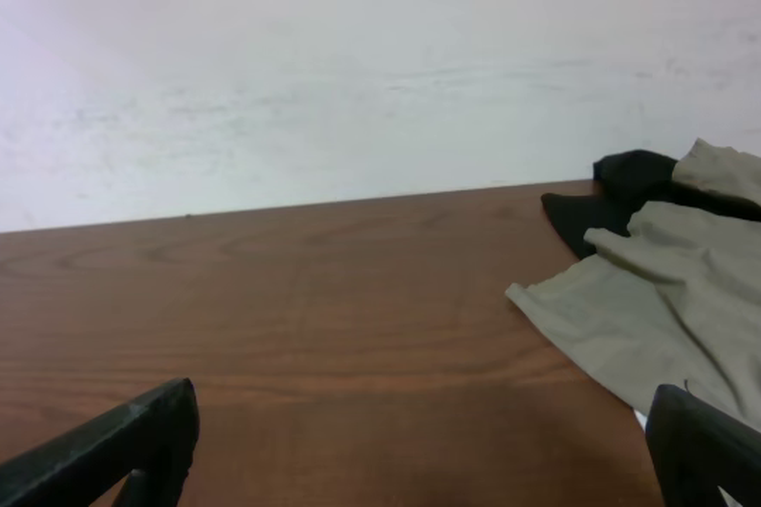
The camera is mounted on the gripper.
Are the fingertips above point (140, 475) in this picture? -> Yes.
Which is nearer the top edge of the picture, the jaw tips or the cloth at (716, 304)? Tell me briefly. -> The cloth at (716, 304) is closer to the top edge than the jaw tips.
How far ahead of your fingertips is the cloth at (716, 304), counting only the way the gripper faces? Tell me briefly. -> Looking down the gripper's axis, the fingertips are behind the cloth at (716, 304) by 18.8 cm.
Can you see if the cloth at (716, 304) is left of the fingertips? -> No.
